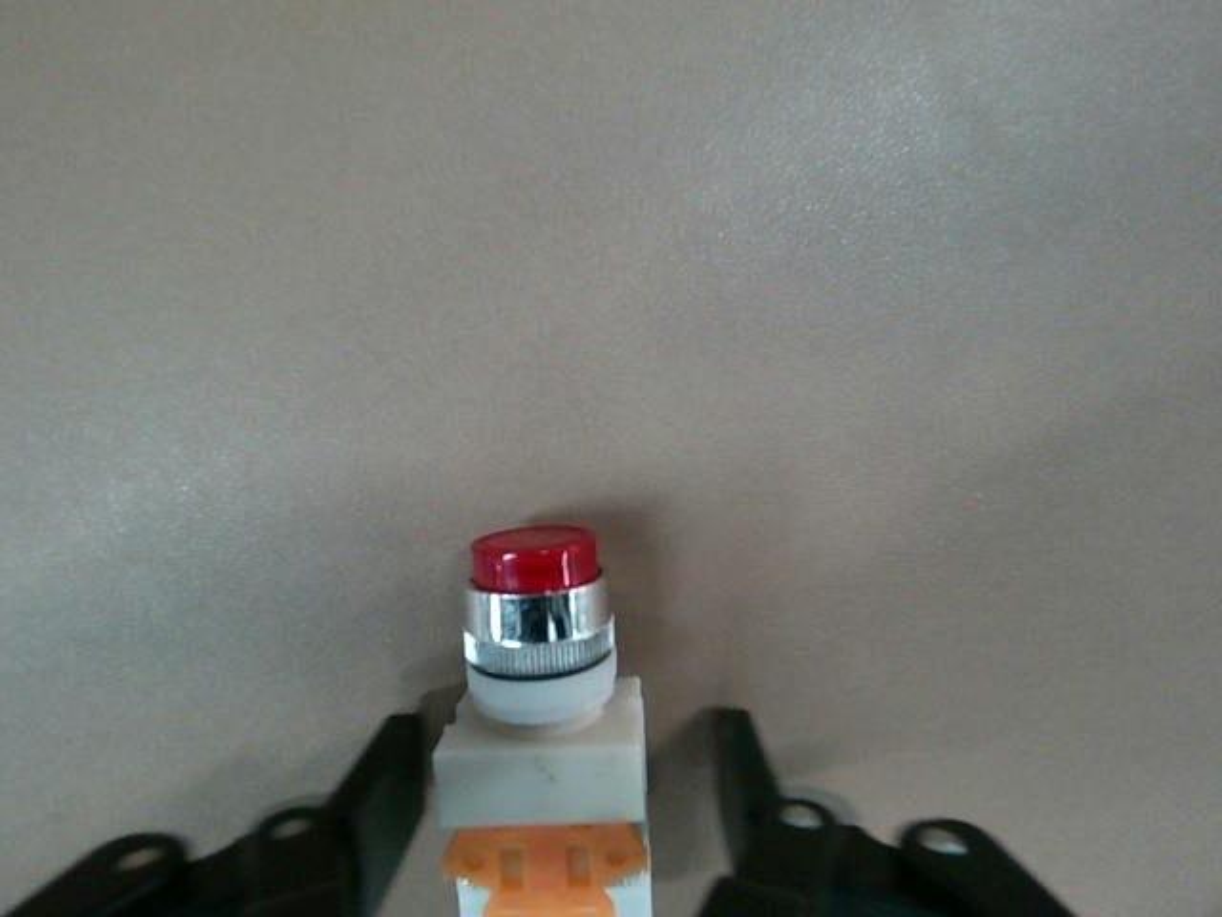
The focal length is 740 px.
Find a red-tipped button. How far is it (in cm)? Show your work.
Position in the image: (531, 558)
Edges: (472, 559), (596, 559)
Apparent size = 596 - 472 = 124 px
Real size ~ 2.2 cm
Distance = focal length * real size / apparent size = 740 * 2.2 / 124 = 13.1 cm
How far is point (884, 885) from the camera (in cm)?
10.3
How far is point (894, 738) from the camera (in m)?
0.153
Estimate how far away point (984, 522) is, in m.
0.147
